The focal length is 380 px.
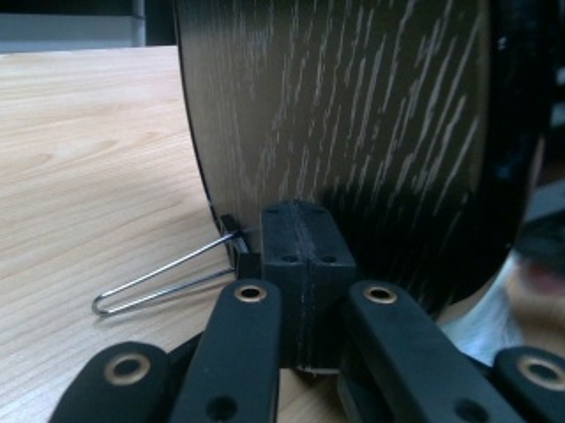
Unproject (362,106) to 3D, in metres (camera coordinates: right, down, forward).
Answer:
(0.017, -0.022, 0.082)

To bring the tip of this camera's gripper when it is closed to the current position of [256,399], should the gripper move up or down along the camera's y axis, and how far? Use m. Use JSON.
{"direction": "down", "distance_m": 0.018}

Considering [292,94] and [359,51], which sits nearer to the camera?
[359,51]

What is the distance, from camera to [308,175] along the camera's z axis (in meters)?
0.112

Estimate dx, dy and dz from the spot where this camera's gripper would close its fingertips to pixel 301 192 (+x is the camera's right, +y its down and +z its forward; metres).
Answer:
(0.004, -0.012, 0.009)

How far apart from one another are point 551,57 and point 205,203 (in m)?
0.208

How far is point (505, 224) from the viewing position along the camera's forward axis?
67 millimetres

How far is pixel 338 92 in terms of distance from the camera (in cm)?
8.7

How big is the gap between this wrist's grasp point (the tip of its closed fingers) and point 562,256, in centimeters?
8.4

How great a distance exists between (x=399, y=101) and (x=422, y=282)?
37 millimetres

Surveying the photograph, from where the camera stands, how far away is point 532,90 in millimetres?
71

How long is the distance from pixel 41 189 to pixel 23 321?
0.336 feet

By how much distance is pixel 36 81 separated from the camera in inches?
13.81

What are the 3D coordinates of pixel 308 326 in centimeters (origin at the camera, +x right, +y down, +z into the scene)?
(0.5, 2.5, 8.3)

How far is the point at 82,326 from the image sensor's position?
0.526 ft

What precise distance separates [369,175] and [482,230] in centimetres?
2.6

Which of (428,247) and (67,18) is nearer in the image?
(428,247)

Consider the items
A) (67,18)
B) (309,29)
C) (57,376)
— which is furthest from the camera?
(67,18)

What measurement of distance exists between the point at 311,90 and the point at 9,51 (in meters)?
1.825

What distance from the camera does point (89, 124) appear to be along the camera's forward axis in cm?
30.5

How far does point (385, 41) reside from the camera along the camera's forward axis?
0.239ft

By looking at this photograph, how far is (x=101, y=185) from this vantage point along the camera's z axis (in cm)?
24.2

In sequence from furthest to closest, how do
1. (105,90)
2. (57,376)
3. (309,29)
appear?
(105,90)
(57,376)
(309,29)

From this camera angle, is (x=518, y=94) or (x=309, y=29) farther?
(x=309, y=29)

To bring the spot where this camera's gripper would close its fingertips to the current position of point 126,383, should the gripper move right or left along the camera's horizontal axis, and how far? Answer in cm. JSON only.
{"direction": "left", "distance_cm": 2.4}

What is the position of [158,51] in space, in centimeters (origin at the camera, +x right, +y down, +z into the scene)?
(-16.7, -21.4, 49.7)

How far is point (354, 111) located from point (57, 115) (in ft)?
1.009
